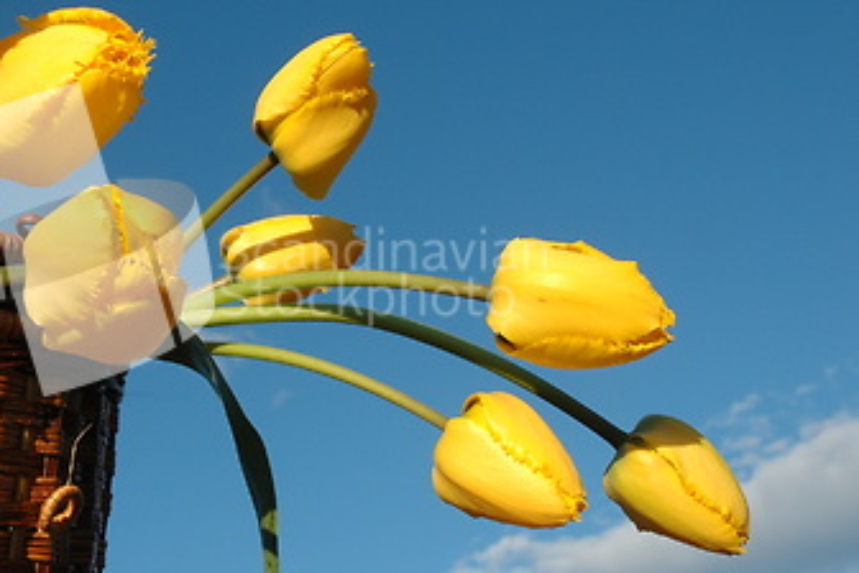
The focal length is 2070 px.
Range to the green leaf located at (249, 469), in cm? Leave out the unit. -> 69.4
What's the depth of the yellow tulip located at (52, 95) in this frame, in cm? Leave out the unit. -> 62.7
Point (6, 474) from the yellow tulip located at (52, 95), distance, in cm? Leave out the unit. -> 13.0
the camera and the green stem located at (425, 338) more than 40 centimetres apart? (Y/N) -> Y
